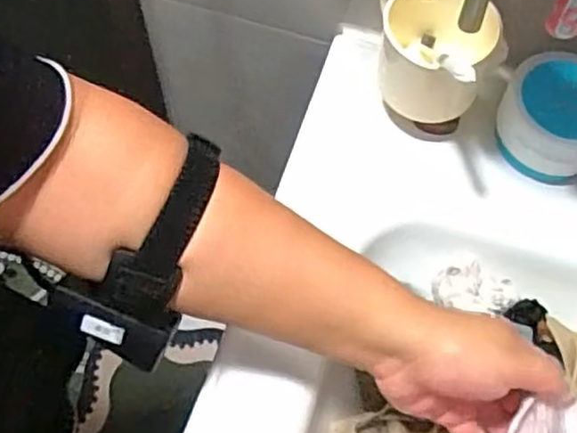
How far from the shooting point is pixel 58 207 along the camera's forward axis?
13.06 inches

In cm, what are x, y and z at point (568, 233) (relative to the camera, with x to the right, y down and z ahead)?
(22.2, 1.3, 53.1)

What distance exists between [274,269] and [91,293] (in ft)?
0.332

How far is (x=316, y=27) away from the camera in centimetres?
61.6

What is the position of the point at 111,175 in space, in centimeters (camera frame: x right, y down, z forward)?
(-8.3, -2.1, 33.2)

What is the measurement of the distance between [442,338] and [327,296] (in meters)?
0.065

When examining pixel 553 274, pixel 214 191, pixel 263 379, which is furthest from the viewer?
pixel 553 274

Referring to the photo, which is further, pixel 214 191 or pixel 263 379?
pixel 263 379

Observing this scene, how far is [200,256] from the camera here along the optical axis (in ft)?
1.152

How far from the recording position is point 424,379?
377mm

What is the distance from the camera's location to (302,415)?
1.544ft

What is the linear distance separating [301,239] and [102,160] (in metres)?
0.109

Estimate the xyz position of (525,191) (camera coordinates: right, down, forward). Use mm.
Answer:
(193, -21, 542)

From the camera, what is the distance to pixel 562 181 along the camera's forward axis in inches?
21.02

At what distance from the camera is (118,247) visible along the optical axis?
34.4 cm

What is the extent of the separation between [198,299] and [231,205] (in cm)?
5.1

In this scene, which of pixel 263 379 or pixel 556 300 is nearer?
pixel 263 379

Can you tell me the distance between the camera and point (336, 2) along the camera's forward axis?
0.580 meters

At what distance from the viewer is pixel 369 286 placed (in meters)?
0.371

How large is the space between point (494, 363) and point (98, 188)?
0.221 meters

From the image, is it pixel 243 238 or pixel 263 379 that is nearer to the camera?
pixel 243 238

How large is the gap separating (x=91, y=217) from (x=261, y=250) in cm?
8.5

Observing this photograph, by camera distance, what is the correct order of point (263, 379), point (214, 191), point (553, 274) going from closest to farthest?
point (214, 191) → point (263, 379) → point (553, 274)
